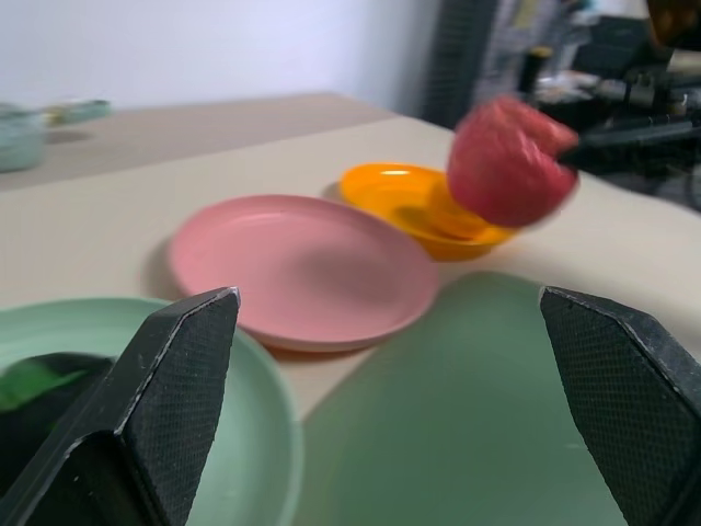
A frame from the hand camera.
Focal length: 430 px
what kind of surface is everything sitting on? a pale beige tabletop
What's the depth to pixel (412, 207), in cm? 48.1
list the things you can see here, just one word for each plates, bowl, fruit, gripper, table
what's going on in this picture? a robot arm holds a round red object that looks like a fruit above a table with colourful dishes, seen from between the dark jaws of another gripper.
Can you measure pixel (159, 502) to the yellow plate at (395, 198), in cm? 45.4
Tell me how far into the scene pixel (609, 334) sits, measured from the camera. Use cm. 7.5
